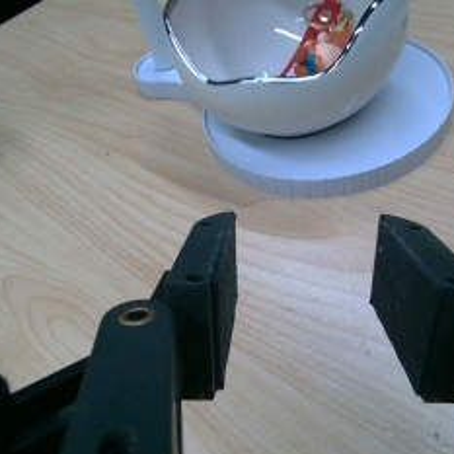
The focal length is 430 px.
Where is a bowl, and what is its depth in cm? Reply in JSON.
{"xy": [285, 63], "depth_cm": 28.0}
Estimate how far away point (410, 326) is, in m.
0.084
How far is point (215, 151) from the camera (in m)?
0.274
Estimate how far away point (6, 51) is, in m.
0.460
